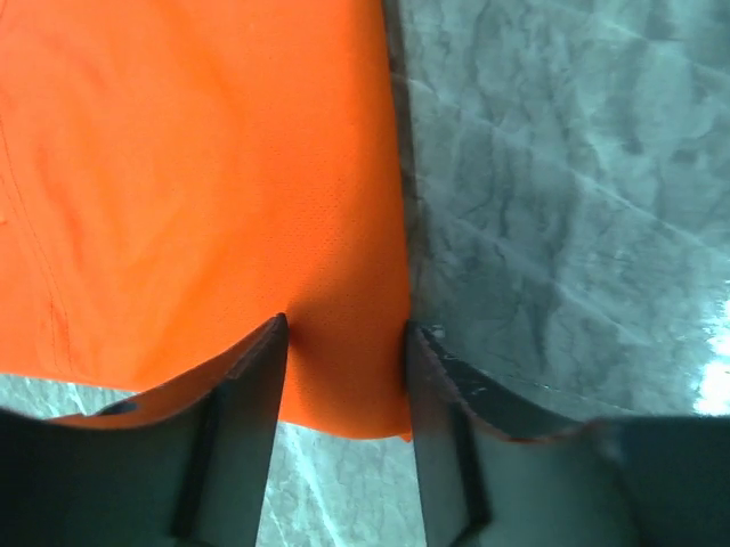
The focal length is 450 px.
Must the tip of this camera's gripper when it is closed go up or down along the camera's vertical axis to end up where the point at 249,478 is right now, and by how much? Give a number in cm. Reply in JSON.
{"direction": "down", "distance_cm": 3.0}

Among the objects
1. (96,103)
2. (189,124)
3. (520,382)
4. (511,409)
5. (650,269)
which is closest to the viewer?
(511,409)

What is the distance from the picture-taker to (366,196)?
5.47 inches

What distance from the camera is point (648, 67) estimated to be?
0.369 ft

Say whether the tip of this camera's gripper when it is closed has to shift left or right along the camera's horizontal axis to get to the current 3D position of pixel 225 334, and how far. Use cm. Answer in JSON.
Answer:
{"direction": "left", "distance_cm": 4.8}

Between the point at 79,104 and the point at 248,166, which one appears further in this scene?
the point at 79,104

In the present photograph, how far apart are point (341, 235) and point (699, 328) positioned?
0.10m

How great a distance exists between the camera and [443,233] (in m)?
0.14

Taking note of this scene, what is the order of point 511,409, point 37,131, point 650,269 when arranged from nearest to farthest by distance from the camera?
point 511,409
point 650,269
point 37,131

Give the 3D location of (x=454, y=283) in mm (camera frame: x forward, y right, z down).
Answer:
(144, 29, 2)

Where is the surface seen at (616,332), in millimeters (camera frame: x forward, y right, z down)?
(125, 71, 16)

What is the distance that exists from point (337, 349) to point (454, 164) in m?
0.07

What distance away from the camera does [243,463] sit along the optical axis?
0.10m

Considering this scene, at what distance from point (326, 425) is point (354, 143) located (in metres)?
0.10

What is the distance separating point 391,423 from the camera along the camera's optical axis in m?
0.15

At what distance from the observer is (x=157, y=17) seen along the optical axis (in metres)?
0.16

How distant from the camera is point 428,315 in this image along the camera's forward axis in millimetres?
150

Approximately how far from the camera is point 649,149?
11.5cm

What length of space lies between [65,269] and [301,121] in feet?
0.50

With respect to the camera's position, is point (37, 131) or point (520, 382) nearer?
point (520, 382)

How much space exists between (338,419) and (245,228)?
75mm

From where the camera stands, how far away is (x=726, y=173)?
0.356 feet

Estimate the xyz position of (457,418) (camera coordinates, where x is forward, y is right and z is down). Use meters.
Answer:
(0.072, 0.015, 0.023)

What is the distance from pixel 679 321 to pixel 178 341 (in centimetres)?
17.7

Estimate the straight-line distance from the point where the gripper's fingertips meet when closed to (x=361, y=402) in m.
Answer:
0.03

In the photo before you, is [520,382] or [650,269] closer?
[650,269]

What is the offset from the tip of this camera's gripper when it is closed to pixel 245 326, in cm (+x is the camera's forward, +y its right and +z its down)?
(1.9, -3.8, 0.1)
